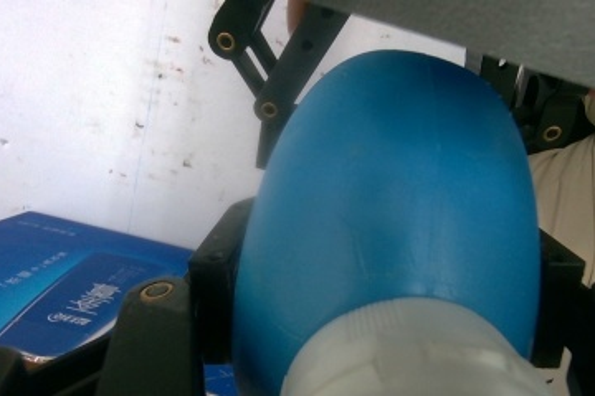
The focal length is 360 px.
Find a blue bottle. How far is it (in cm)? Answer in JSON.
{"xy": [392, 218], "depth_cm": 6.3}
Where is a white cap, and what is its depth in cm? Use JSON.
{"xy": [409, 345], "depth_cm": 5.0}
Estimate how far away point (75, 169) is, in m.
0.318
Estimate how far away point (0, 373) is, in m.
0.054
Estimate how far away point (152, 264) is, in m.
0.295
